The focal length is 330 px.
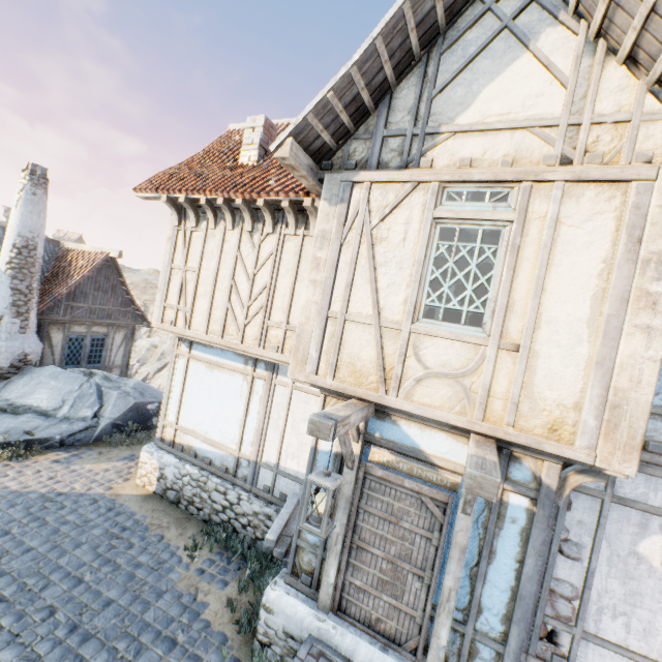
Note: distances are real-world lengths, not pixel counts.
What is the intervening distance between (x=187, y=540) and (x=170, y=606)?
60.2 inches

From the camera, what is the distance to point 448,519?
399 cm

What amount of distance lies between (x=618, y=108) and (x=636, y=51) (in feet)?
1.62

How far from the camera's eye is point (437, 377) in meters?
4.02

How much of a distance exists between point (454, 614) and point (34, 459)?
33.3 ft

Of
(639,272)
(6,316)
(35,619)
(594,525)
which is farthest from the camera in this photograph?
(6,316)

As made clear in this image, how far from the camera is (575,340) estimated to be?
136 inches

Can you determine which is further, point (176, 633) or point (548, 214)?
point (176, 633)

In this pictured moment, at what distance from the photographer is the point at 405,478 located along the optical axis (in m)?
4.23

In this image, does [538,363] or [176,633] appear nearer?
[538,363]

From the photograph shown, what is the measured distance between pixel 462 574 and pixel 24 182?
50.2ft

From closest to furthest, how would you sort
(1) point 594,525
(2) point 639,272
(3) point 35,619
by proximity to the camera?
(2) point 639,272, (1) point 594,525, (3) point 35,619

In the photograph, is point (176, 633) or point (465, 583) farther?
point (176, 633)

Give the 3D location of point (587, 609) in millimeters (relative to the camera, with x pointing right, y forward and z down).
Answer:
(3254, 4207, 3543)

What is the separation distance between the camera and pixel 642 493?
4.09 m

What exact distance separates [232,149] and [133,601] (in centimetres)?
950

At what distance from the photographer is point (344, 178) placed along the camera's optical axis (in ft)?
15.1

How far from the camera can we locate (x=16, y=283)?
10.7 m

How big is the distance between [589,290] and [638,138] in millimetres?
1716

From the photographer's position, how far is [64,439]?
370 inches

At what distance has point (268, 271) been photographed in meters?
6.55

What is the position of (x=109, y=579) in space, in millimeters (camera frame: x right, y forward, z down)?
(-3702, 5523, 4151)

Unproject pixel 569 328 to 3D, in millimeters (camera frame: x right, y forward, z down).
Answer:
(2515, 3492, -27)
